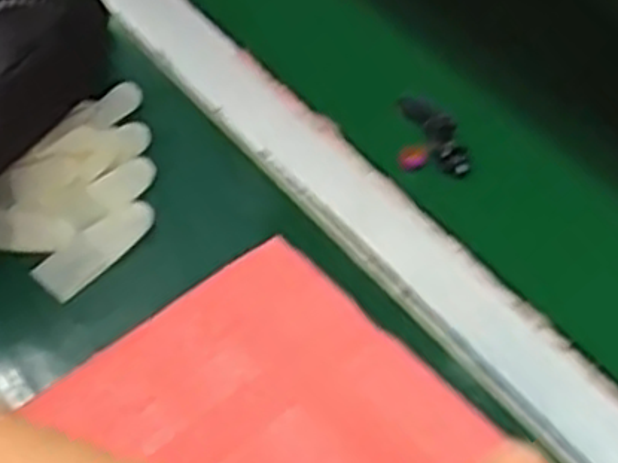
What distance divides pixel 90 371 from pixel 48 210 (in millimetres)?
96

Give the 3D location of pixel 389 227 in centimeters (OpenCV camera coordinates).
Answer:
(3.7, -0.2, 46.8)

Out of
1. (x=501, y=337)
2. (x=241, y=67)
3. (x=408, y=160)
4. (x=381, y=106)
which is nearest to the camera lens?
(x=501, y=337)

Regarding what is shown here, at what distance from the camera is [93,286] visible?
0.45 m

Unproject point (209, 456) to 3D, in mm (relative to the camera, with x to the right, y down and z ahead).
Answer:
(-39, 87, 386)

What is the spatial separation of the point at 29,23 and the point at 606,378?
0.29 metres

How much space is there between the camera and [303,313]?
0.42m

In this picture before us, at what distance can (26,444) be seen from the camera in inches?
11.76

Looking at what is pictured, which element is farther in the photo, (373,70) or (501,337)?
(373,70)

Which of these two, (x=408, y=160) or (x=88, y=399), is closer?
(x=88, y=399)

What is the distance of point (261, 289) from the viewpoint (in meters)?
0.43

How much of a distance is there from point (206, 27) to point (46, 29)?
0.490ft

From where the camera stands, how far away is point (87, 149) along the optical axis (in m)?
0.48

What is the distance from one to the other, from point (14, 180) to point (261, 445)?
0.19 meters

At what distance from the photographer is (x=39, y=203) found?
46.8 centimetres

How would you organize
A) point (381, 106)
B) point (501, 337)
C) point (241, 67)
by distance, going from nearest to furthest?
point (501, 337), point (241, 67), point (381, 106)

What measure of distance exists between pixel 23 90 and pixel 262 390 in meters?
0.16

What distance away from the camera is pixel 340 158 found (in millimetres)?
499

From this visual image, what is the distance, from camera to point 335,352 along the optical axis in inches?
16.23

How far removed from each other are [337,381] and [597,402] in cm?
10.5

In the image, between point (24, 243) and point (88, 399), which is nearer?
point (88, 399)

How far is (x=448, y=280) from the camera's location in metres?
0.45

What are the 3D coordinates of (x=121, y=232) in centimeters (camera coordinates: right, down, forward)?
(-8.8, 0.1, 46.1)
